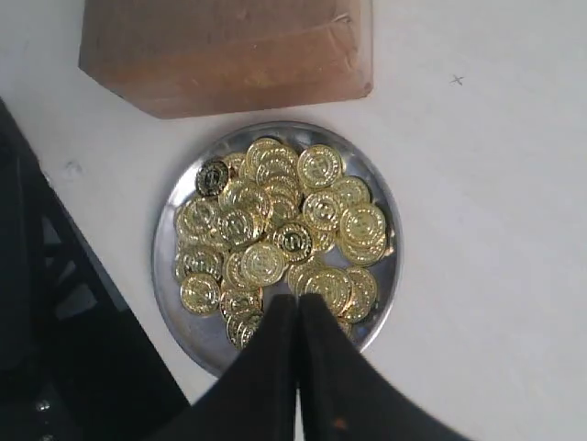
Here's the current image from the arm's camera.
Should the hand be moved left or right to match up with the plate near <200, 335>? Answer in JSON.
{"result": "left"}
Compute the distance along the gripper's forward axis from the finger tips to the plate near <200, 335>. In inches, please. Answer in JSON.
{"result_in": 7.5}
